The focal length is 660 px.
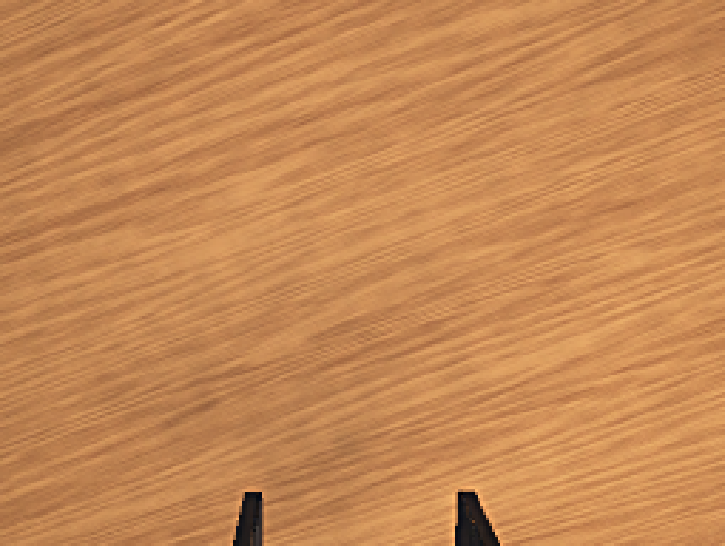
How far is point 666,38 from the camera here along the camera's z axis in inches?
7.19

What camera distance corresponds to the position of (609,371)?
199 mm

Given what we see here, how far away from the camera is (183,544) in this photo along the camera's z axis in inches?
7.78

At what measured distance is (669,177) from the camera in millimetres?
190

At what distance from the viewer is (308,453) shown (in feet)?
0.642

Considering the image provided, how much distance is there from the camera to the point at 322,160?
180 mm

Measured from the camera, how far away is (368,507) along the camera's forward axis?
201mm

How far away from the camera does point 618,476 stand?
206 mm

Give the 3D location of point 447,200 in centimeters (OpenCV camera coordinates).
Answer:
(2.3, -1.9, 18.5)

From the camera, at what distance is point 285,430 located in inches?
7.62
